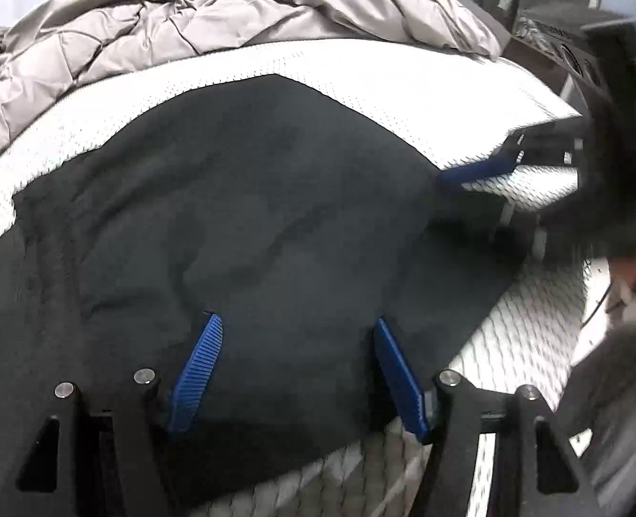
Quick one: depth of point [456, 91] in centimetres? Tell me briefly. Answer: I'd estimate 39.0 centimeters.
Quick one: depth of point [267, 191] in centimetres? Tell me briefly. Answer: I'd estimate 16.1 centimeters.
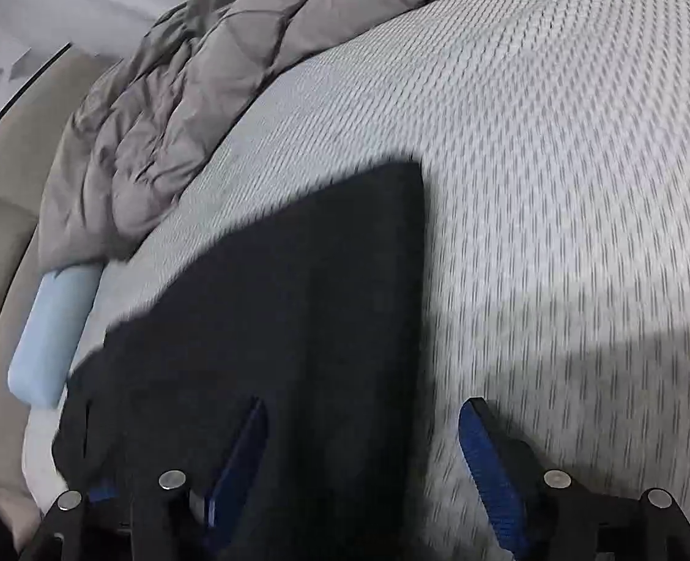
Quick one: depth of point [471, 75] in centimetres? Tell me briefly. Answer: I'd estimate 21.2 centimeters.
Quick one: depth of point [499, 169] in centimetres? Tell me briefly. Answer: I'd estimate 16.5 centimeters.
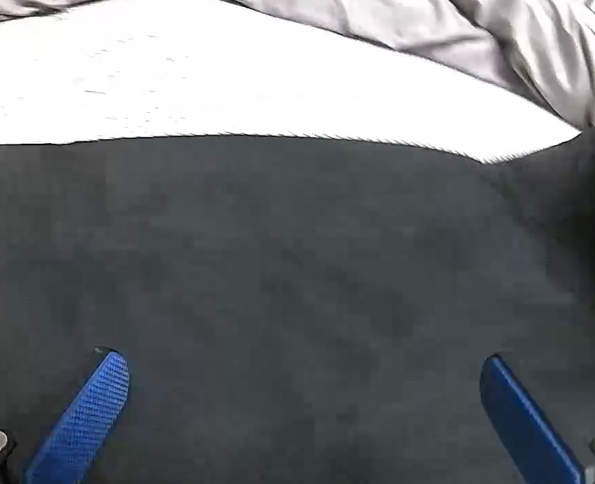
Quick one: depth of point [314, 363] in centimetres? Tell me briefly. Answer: I'd estimate 18.6 centimeters.
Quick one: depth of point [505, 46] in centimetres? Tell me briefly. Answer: I'd estimate 55.1 centimeters.
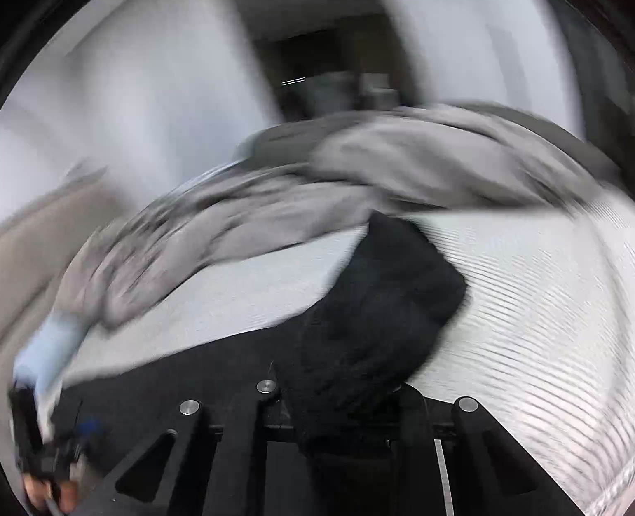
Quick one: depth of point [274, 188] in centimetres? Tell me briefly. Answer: I'd estimate 66.6 centimeters.
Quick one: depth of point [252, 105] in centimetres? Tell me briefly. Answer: I'd estimate 163.2 centimeters.
